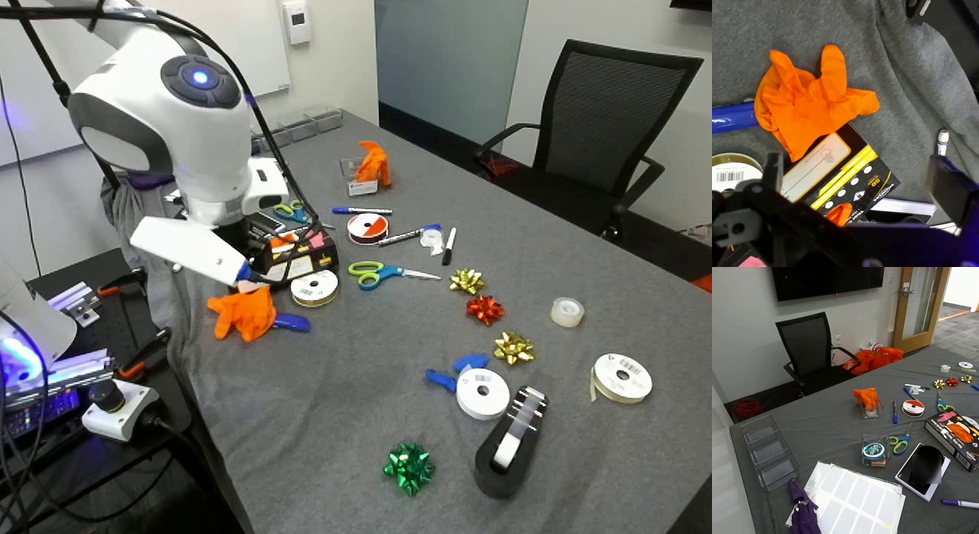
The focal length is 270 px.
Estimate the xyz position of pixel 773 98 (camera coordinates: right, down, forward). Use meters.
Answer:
(-0.078, -0.038, 0.288)

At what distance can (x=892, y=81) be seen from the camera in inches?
14.36

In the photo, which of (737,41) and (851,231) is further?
(737,41)

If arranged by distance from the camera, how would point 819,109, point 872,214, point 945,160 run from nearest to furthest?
1. point 945,160
2. point 819,109
3. point 872,214

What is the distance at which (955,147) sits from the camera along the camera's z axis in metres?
0.518

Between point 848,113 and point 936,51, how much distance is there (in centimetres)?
13.8

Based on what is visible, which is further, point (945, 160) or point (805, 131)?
point (805, 131)

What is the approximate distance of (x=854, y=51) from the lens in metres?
0.332

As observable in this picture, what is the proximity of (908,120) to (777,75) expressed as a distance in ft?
0.705

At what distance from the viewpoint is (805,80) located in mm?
303

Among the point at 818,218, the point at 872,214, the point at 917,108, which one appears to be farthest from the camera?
the point at 872,214

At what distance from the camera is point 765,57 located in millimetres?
285

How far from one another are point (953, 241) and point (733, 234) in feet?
0.267

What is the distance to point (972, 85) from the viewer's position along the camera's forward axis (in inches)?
17.75

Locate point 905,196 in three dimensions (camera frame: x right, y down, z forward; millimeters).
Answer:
(111, 119, 533)

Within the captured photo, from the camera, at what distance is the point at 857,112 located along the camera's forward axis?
33.8 centimetres

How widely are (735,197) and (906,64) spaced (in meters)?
0.291

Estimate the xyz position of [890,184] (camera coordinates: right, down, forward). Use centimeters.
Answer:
(6.1, 7.1, 39.2)

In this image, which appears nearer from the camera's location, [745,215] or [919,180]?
[745,215]

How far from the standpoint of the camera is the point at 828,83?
28.9 centimetres

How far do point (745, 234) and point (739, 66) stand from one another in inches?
8.40

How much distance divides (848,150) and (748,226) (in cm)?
21.0

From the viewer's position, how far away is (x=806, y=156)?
336 millimetres
